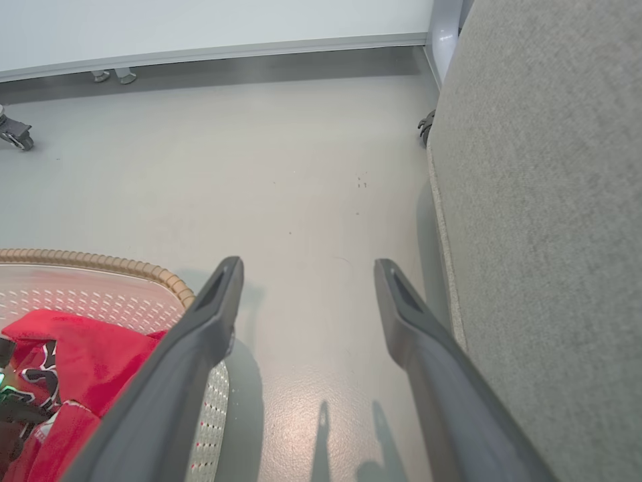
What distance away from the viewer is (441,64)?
0.48 m

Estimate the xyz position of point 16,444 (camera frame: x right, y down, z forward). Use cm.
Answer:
(-20.6, 13.9, 19.8)

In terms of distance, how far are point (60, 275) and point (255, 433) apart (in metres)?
0.22

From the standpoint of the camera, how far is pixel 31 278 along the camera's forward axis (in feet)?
0.84

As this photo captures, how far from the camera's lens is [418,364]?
76 mm

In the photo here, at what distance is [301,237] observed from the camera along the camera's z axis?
1.373ft

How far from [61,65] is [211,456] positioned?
0.69 m

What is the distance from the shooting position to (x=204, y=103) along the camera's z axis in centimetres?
57.8

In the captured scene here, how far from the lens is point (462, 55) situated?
0.25 meters

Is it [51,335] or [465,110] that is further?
[51,335]

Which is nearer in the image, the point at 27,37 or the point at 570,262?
the point at 570,262

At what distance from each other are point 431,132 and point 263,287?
0.802ft

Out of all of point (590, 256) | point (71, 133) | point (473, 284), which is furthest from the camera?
point (71, 133)

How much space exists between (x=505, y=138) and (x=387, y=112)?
0.39m

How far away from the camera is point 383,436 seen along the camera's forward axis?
0.992 ft

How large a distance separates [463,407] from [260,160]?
0.47 meters

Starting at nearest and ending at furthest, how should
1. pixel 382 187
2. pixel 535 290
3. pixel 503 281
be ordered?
pixel 535 290 < pixel 503 281 < pixel 382 187

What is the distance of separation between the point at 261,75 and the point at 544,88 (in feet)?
1.84

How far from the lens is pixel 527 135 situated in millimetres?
158

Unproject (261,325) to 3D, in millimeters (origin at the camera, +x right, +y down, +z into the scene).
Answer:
(-66, 95, 360)

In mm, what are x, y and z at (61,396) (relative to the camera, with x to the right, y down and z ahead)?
(-208, 126, 243)

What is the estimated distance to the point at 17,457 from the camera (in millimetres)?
199

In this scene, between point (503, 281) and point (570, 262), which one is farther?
point (503, 281)
